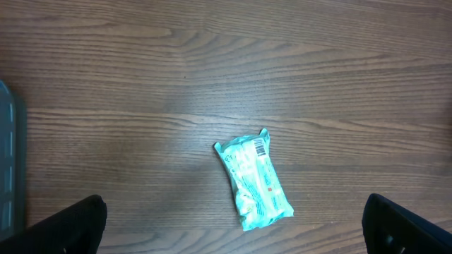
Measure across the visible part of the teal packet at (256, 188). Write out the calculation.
True size ≈ 12.4 cm
Endpoints: (240, 137), (268, 224)
Apparent size = √((268 − 240)² + (224 − 137)²) = 91 px
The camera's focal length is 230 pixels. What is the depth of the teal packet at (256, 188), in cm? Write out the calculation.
Depth = focal length × true size ÷ apparent size = 230 × 12.4 ÷ 91 = 31.3 cm
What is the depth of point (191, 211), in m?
0.32
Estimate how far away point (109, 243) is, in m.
0.30
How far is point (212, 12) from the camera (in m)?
0.34
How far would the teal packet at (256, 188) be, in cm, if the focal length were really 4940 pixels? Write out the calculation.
Depth = focal length × true size ÷ apparent size = 4940 × 12.4 ÷ 91 = 673.1 cm
